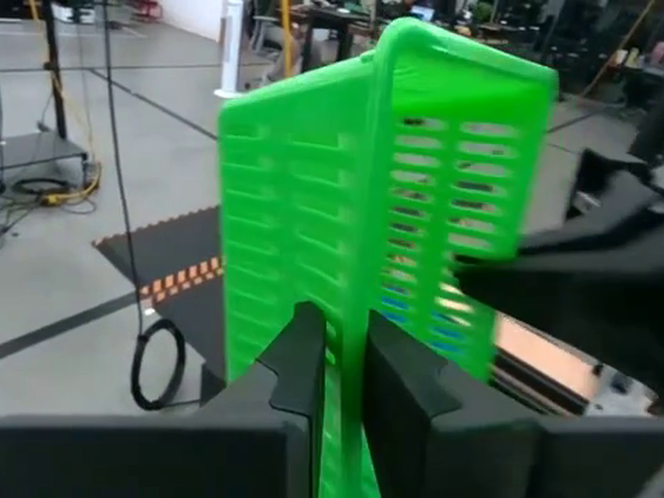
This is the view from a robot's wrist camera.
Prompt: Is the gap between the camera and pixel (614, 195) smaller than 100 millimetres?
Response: no

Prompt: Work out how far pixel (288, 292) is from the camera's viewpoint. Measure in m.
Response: approximately 0.121 metres

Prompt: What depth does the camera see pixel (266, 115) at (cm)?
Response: approximately 11.7 centimetres

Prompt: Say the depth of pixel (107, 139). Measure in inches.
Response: approximately 124.9 inches

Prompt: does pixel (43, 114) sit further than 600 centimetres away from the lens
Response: no

